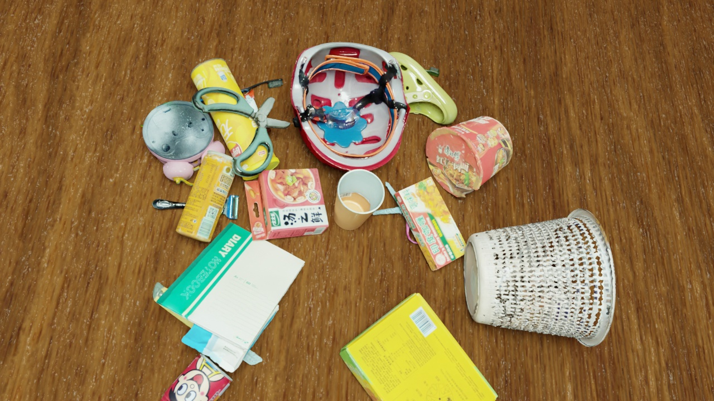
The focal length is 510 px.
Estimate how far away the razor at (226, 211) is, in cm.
88.3
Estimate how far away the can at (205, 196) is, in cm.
84.9
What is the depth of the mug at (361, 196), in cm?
88.2
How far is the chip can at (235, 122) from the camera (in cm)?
91.2
